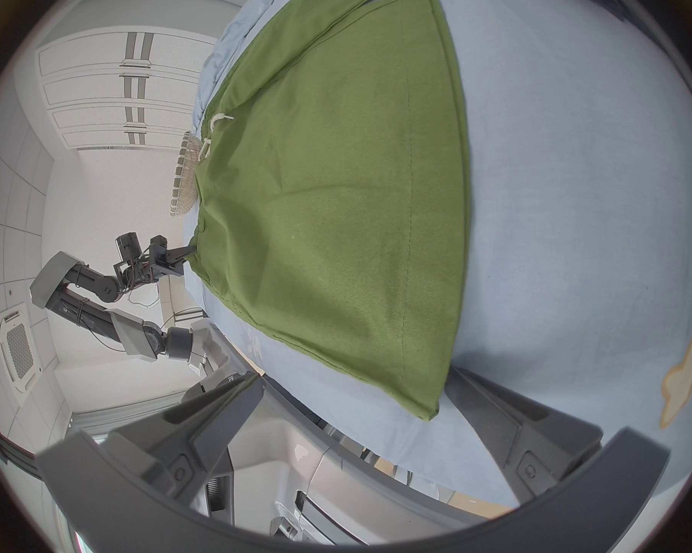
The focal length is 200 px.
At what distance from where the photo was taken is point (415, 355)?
79 millimetres

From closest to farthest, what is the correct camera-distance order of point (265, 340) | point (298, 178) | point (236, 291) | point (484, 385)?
point (484, 385) → point (298, 178) → point (236, 291) → point (265, 340)

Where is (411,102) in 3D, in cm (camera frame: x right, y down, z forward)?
(3.0, -8.2, 7.1)

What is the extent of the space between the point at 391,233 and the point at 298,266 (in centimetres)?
6.8

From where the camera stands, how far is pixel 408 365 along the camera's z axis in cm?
8.2

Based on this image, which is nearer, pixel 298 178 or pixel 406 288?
pixel 406 288

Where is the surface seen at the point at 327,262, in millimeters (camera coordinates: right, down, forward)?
(-10, -7, 108)

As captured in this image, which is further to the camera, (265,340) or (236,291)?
(265,340)

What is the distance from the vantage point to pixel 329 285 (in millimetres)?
110

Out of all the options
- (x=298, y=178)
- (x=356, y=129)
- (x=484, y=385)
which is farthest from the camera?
(x=298, y=178)

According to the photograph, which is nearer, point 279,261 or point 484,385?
point 484,385

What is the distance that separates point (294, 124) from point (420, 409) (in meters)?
0.202

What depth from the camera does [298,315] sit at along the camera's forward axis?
0.402 feet

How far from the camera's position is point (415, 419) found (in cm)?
8.5

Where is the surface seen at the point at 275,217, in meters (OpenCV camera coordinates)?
(-0.053, -0.045, 0.141)

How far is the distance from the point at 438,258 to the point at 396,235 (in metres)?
0.021

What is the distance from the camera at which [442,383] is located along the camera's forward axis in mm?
71

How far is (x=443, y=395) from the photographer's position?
0.077 metres

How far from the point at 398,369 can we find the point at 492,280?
5.7cm

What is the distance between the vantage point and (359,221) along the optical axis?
0.306 feet

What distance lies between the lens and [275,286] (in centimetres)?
13.7

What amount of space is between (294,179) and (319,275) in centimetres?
7.2

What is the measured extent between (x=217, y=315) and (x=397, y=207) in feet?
1.297
